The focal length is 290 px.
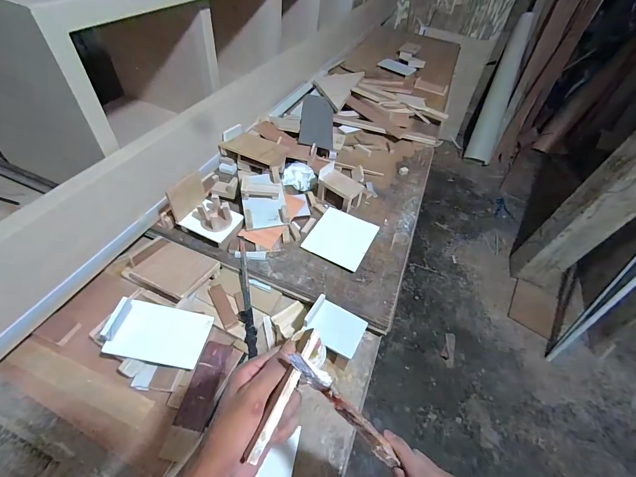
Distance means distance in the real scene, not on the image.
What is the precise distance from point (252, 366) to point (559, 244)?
192.0 centimetres

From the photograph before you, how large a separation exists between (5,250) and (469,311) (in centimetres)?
189.8

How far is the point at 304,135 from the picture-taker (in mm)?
1019

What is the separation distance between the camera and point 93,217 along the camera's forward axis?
2.031ft

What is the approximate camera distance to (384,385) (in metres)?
1.361

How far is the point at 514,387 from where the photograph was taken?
58.18 inches

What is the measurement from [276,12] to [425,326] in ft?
5.352

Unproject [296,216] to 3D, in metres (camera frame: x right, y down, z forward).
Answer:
(-0.060, -0.060, 0.809)

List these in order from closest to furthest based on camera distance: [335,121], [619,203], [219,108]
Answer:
[219,108] → [335,121] → [619,203]

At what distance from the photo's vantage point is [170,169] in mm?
765

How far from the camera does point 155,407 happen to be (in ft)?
1.755

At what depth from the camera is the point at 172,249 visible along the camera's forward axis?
2.381 feet

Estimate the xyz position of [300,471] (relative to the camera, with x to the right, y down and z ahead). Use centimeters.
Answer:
(-3.2, 41.6, 52.2)

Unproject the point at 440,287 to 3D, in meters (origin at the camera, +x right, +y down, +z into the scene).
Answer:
(0.737, 0.294, 1.758)

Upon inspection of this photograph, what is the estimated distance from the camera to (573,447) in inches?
52.05

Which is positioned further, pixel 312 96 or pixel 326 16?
pixel 326 16

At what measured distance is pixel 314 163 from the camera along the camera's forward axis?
97.5 centimetres

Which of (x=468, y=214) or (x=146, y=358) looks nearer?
(x=146, y=358)

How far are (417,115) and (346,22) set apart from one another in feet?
2.814

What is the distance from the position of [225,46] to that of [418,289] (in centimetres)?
155.3

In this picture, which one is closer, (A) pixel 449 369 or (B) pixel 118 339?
(B) pixel 118 339

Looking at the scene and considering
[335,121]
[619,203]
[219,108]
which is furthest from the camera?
[619,203]

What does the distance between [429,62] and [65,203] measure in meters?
1.888
